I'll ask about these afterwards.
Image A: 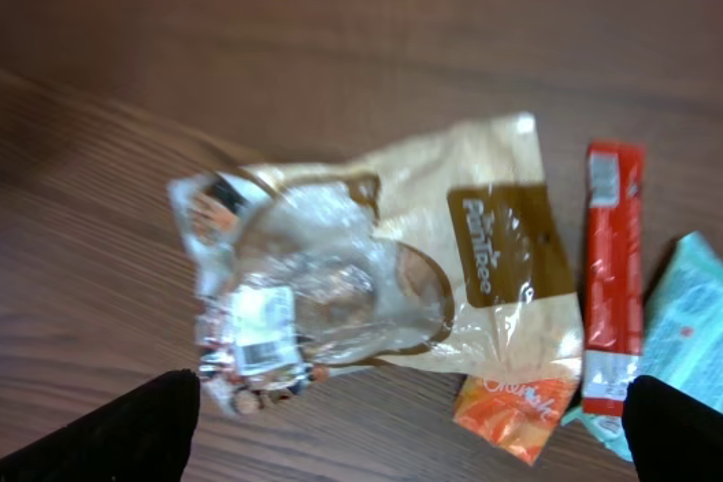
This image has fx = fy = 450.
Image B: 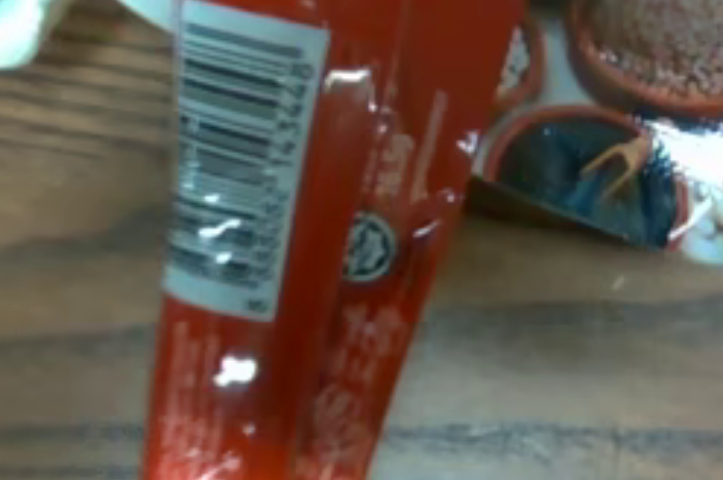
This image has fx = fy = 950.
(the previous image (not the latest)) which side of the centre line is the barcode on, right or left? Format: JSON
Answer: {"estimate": "right"}
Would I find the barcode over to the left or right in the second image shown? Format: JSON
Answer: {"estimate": "left"}
